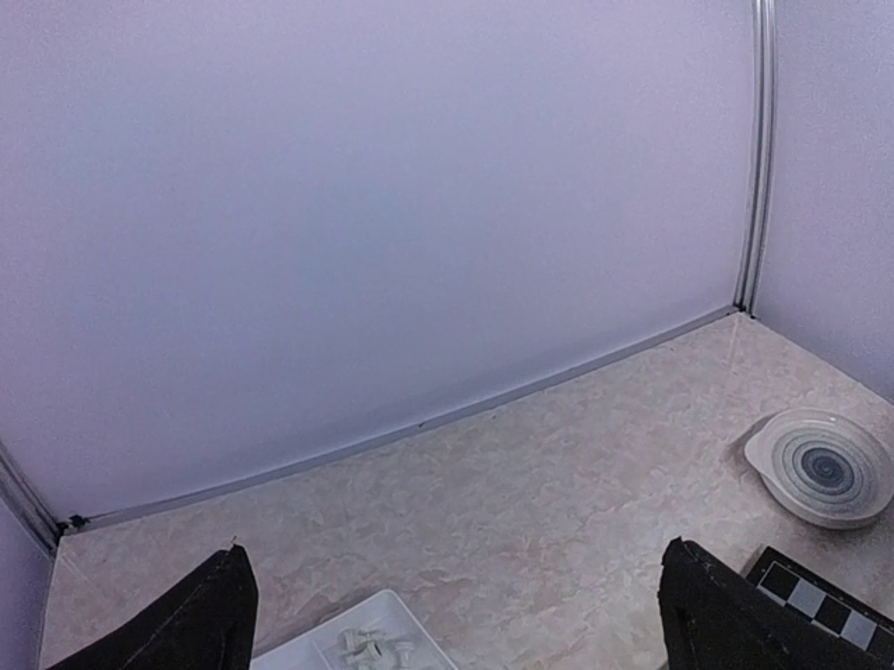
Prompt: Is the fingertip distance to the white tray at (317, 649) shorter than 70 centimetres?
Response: Yes

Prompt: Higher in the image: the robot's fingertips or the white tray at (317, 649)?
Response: The robot's fingertips

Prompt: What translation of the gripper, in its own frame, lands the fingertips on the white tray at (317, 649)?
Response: 11.2 centimetres left, 30.9 centimetres down and 13.8 centimetres forward

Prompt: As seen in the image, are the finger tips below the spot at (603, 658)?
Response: No

